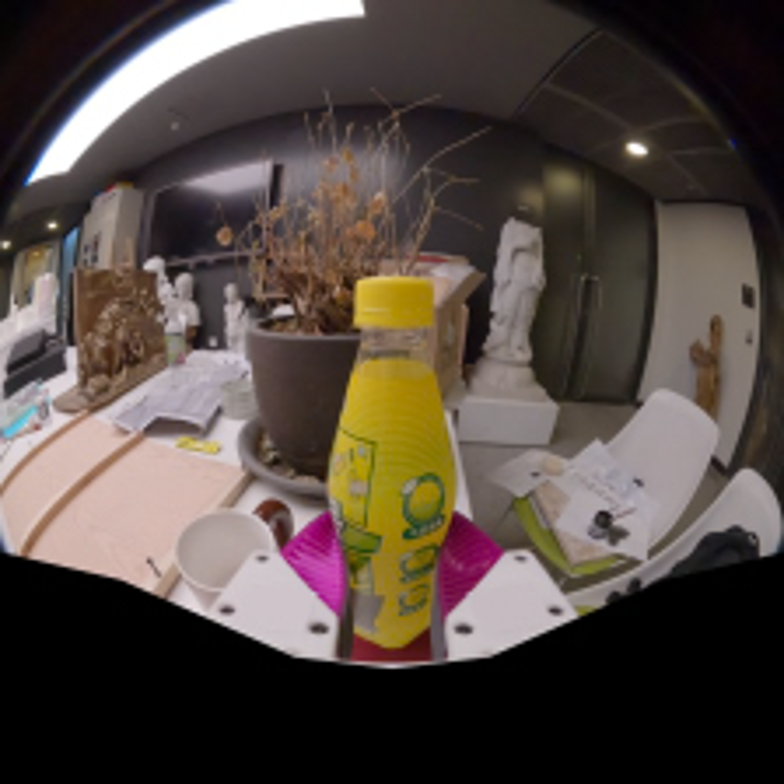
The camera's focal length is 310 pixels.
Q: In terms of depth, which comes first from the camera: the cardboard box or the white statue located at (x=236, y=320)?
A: The cardboard box
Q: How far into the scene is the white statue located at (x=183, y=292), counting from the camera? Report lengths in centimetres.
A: Approx. 221.6 cm
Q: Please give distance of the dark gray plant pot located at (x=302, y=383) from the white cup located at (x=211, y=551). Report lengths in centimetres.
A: Approx. 20.3 cm
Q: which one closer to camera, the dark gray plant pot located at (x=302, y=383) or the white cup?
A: The white cup
